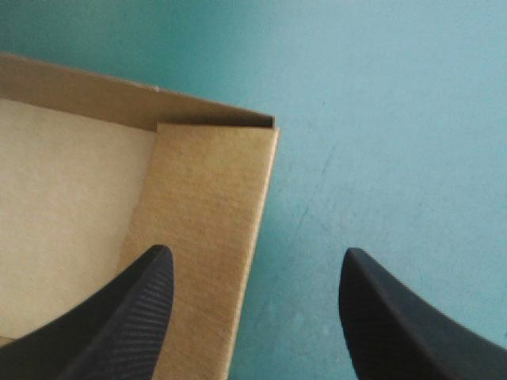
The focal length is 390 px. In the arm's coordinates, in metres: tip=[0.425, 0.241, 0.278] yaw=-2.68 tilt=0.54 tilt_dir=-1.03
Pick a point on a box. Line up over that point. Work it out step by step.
Box: at (116, 168)
Where the gripper would land: (263, 254)
Error right in the picture ≈ -0.110 m
Error up in the picture ≈ 0.062 m
Picture right, in the arm's axes = (cos(yaw), sin(yaw)) = (cos(-2.68), sin(-2.68)) = (-0.895, -0.445)
Picture up, in the arm's axes = (-sin(yaw), cos(yaw)) = (0.445, -0.895)
Move = error right · picture right + error up · picture up = -0.110 · (-0.895, -0.445) + 0.062 · (0.445, -0.895) = (0.126, -0.007) m
Target = tip + move = (0.425, 0.241) + (0.126, -0.007) = (0.551, 0.234) m
Distance to move = √(0.126² + (-0.007)²) = 0.126 m
Lined up already (within 0.02 m)? 0.126 ≥ 0.02, so no
